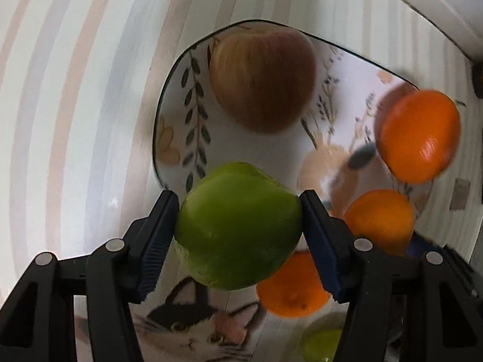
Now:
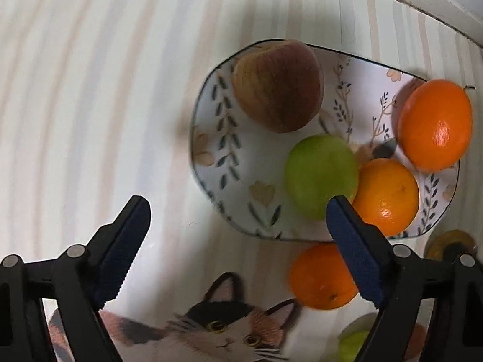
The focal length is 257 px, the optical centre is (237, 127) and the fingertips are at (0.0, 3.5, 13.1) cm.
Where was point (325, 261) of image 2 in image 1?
[298, 269]
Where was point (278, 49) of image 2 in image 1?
[277, 36]
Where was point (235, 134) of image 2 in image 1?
[205, 127]
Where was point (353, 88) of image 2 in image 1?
[340, 85]
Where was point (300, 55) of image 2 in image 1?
[301, 46]
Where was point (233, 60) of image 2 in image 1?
[211, 40]
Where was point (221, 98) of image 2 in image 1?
[192, 85]
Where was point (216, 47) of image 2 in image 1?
[189, 22]
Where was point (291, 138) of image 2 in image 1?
[270, 136]
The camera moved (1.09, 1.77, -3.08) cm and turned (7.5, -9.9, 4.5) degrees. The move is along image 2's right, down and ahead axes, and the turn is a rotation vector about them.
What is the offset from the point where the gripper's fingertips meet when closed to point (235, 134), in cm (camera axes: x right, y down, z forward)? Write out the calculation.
Match in image 1: (205, 127)
Lens distortion: small
With the camera's turn undone = (205, 127) rotated by (-7.5, 9.9, -4.5) degrees = (251, 162)
Disparity in y = 162 - 134 = 28 px
Pixels from centre = 162 - 127 = 35 px
Depth = (focal length * move down - pixels from centre * move ahead) / disparity = (257 * 1.77 - 35 * (-3.08)) / 28 = (454.89 - (-107.8)) / 28 = 562.69 / 28 = 20.1 cm
Right of the camera = (x - centre x) * depth / focal length = (235 - 237) * 20.1 / 257 = -0.2 cm
Down from the camera = (y - centre y) * depth / focal length = (134 - 127) * 20.1 / 257 = 0.5 cm
From the fingertips = (right, down, depth) - fingertips = (-0.2, 0.5, 20.1) - (0.0, 3.5, 13.1) = (-0.2, -3.0, 7.0) cm
Would closing now pinch that exact spot? no
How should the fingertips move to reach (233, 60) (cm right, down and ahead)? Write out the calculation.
Match in image 1: (211, 40)
Lens distortion: small
With the camera's turn undone = (211, 40) rotated by (-7.5, 9.9, -4.5) degrees = (250, 77)
Disparity in x = 250 - 233 = 17 px
Pixels from centre = 250 - 237 = 13 px
Depth = (focal length * move right - pixels from centre * move ahead) / disparity = (257 * 1.09 - 13 * (-3.08)) / 17 = (280.13 - (-40.04)) / 17 = 320.17 / 17 = 18.8 cm
Right of the camera = (x - centre x) * depth / focal length = (233 - 237) * 18.8 / 257 = -0.3 cm
Down from the camera = (y - centre y) * depth / focal length = (60 - 127) * 18.8 / 257 = -4.9 cm
From the fingertips = (right, down, depth) - fingertips = (-0.3, -4.9, 18.8) - (0.0, 3.5, 13.1) = (-0.3, -8.4, 5.7) cm
Would closing now pinch that exact spot? no
